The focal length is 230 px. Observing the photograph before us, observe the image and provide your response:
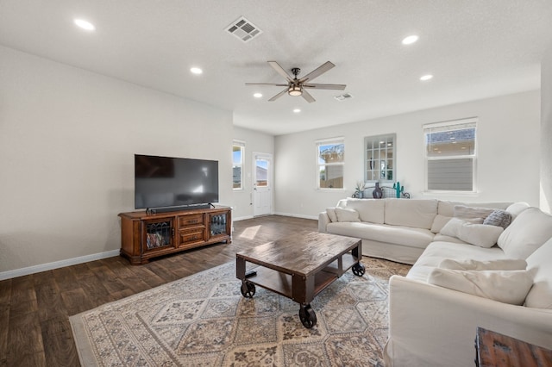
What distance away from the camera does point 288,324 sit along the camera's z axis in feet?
6.03

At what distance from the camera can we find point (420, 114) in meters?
5.16

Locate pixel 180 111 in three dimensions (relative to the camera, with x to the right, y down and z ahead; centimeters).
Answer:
(-179, -135, 427)

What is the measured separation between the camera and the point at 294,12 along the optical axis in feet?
6.94

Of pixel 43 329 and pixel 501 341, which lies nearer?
pixel 501 341

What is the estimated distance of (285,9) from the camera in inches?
81.5

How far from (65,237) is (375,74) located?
492 centimetres

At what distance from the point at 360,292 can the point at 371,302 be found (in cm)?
19

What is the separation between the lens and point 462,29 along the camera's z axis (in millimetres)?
2346

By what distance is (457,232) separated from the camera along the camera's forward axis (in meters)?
2.80

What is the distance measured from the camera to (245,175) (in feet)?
22.3

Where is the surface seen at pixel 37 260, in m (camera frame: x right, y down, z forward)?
(-3.02, 0.98, 2.88)

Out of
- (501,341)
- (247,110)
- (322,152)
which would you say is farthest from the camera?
(322,152)

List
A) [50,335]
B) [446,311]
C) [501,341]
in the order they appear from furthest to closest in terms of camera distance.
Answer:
[50,335]
[446,311]
[501,341]

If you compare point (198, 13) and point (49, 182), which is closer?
point (198, 13)

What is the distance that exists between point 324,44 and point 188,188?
2959 mm

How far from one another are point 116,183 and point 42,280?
1459mm

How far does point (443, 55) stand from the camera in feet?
9.32

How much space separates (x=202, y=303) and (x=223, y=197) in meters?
3.00

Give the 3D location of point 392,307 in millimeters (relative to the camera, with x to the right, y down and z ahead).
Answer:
(685, 725, 1333)

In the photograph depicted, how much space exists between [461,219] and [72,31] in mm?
5057

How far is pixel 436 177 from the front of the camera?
505 cm

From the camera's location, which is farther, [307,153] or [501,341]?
[307,153]
